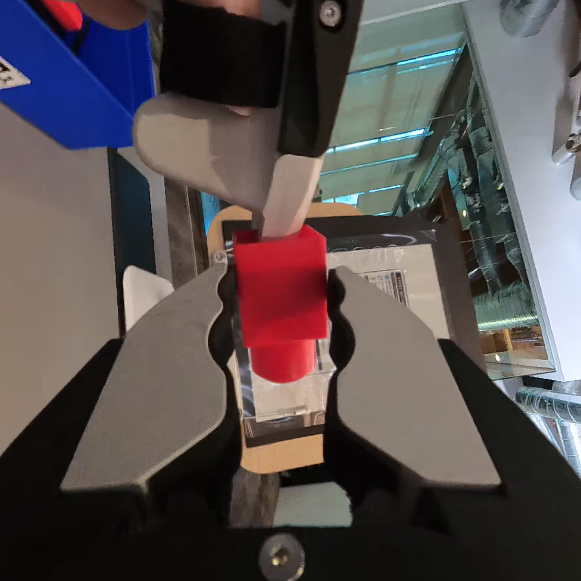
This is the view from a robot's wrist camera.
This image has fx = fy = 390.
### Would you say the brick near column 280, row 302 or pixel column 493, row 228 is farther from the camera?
Pixel column 493, row 228.

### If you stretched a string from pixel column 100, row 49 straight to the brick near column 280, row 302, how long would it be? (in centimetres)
47.8 cm.

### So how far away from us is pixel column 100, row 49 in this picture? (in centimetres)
45.0 cm.

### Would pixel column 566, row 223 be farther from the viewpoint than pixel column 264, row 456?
Yes.

